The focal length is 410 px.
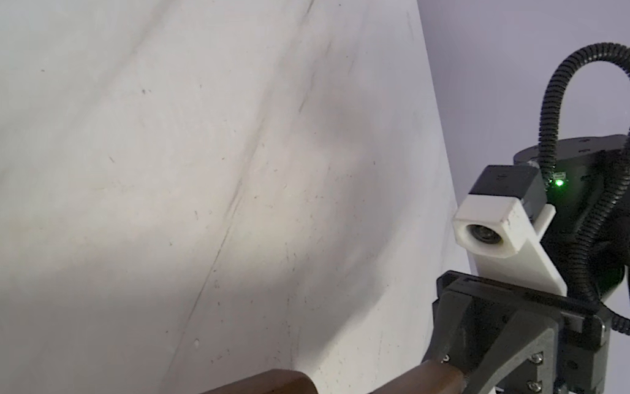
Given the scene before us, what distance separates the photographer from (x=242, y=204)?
0.25 metres

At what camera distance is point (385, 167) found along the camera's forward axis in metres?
0.46

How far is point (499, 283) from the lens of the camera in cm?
32.6

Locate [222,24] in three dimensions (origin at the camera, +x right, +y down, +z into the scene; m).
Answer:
(-0.059, -0.098, 0.261)

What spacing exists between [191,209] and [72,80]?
0.263 ft

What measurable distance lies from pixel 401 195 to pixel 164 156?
1.069 feet

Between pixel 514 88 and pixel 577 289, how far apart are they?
40.7 centimetres

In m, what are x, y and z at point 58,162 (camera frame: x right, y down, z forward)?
(-0.103, -0.014, 0.152)

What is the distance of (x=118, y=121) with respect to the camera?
18.1cm

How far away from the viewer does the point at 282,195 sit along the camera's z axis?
28.8 centimetres

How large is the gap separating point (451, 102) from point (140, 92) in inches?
23.18

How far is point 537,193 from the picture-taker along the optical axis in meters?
0.29

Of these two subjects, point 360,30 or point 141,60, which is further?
point 360,30

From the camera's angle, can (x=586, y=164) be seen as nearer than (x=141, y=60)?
No

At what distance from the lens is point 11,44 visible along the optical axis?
0.14 metres

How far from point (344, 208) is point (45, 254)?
256 millimetres

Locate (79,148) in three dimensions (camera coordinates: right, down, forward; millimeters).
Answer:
(-99, -20, 161)

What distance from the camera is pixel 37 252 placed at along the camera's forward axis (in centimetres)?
13.7

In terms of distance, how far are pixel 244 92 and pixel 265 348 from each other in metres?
0.15

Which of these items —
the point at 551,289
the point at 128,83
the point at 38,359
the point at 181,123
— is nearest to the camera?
the point at 38,359

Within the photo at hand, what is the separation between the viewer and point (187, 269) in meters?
0.20

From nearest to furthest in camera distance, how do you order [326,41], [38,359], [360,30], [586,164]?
[38,359], [586,164], [326,41], [360,30]

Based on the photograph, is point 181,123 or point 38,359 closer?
point 38,359
